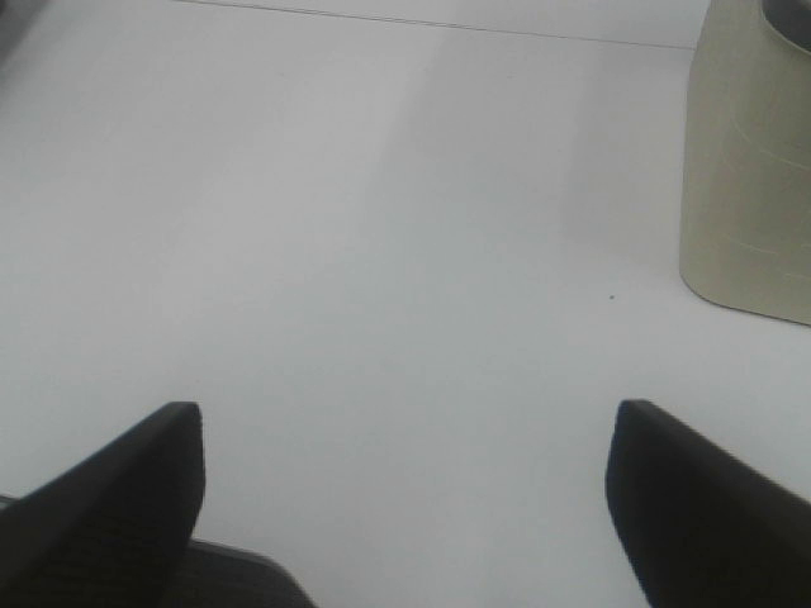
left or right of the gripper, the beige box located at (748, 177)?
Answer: right
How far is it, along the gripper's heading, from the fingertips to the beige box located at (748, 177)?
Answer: 0.260 metres
